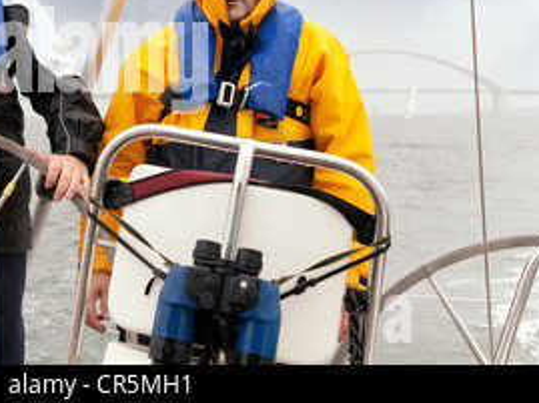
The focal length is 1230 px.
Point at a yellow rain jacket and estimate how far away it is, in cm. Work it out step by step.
Location: (303, 89)
Endpoints: (151, 37), (367, 137)
Apparent size = sqrt((367 - 151)**2 + (137 - 37)**2) = 238 px
True size ~ 54.6 cm
Depth = focal length * true size / apparent size = 1230 * 54.6 / 238 = 282.2 cm
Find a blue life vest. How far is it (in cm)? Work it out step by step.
Location: (261, 61)
Endpoints: (179, 59), (295, 59)
Apparent size = 295 - 179 = 116 px
True size ~ 26.7 cm
Depth = focal length * true size / apparent size = 1230 * 26.7 / 116 = 283.1 cm
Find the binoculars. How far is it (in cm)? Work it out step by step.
Location: (219, 307)
Endpoints: (155, 319), (279, 299)
Apparent size = sqrt((279 - 155)**2 + (319 - 299)**2) = 126 px
True size ~ 23.1 cm
Depth = focal length * true size / apparent size = 1230 * 23.1 / 126 = 225.5 cm
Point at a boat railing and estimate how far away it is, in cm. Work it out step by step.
Location: (233, 209)
Endpoints: (93, 209), (385, 205)
Apparent size = sqrt((385 - 93)**2 + (209 - 205)**2) = 292 px
True size ~ 56.1 cm
Depth = focal length * true size / apparent size = 1230 * 56.1 / 292 = 236.3 cm
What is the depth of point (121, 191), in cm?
246.3
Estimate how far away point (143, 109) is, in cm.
290.6
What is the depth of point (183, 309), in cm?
225.8
